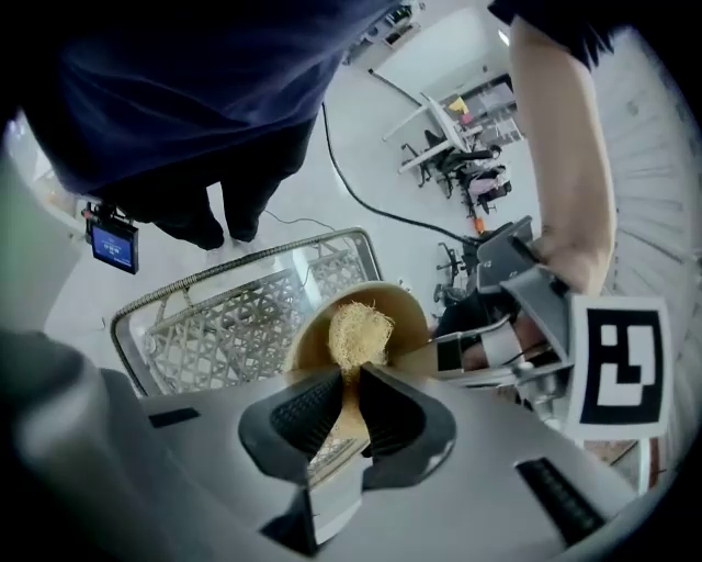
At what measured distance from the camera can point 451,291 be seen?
1749 millimetres

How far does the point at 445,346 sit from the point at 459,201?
3501 millimetres

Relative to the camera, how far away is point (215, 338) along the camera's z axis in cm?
27.2

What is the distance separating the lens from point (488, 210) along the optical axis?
3108 mm

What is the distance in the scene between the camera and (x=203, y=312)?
26.3 centimetres

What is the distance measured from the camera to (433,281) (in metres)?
1.791

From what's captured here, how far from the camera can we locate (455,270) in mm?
2001

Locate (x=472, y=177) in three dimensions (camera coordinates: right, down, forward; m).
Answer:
(1.889, -1.688, 2.052)

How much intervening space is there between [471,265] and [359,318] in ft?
6.626

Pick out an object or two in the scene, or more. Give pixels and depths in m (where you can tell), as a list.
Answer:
- bowl (404, 319)
- straw-coloured scrubber (358, 333): 0.112 m

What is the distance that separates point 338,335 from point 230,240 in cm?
99.8

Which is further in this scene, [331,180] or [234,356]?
[331,180]

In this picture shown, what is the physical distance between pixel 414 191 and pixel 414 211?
30.7 cm

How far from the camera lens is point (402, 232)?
158.9cm

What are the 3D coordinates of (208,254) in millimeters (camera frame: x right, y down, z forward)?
(-791, -155, 723)

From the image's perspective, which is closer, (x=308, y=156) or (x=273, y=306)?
(x=273, y=306)

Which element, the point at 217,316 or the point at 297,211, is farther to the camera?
the point at 297,211

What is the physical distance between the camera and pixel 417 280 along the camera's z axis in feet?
5.352
